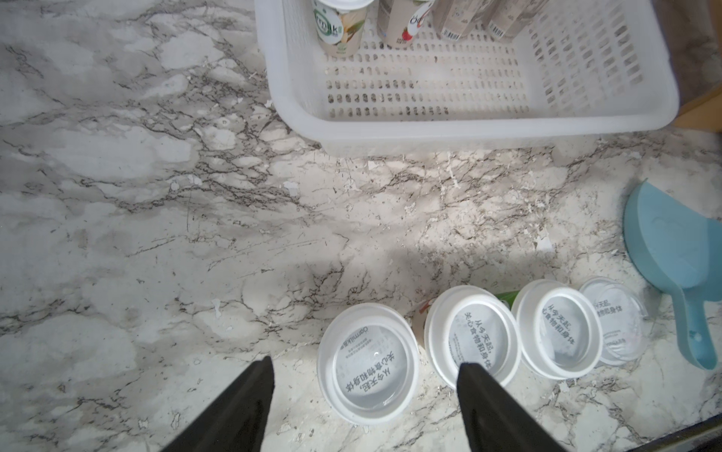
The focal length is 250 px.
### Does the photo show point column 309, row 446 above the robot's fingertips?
No.

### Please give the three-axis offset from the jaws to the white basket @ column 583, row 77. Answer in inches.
To get to the white basket @ column 583, row 77: 8.8 in to the right, 4.0 in up and 9.2 in forward.

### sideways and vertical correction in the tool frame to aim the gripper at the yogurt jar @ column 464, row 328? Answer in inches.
The sideways and vertical offset from the gripper's axis to the yogurt jar @ column 464, row 328 is 2.8 in to the right and 2.1 in down.

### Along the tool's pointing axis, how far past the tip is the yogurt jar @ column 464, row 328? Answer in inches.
Approx. 2.8 in.

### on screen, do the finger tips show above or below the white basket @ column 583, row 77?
In the image, the finger tips are below the white basket @ column 583, row 77.

